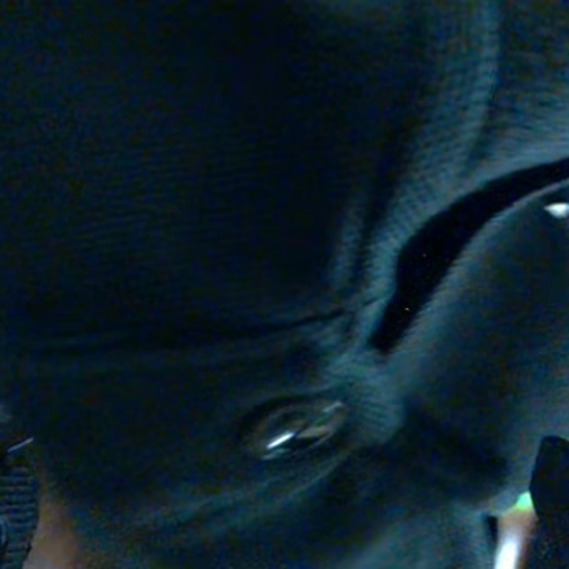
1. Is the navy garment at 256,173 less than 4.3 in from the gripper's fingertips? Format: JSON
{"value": true}
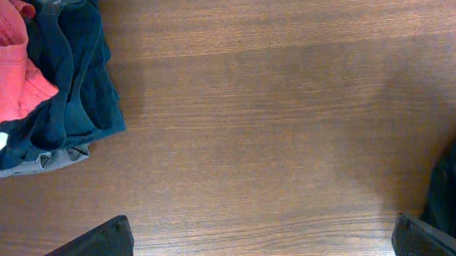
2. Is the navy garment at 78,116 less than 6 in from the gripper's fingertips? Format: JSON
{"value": false}
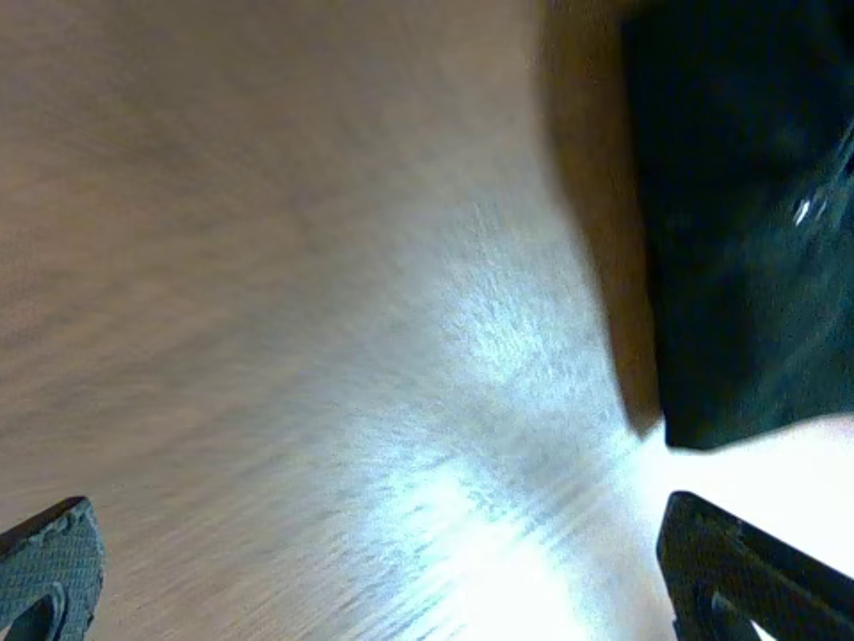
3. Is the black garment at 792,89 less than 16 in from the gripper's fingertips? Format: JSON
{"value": true}
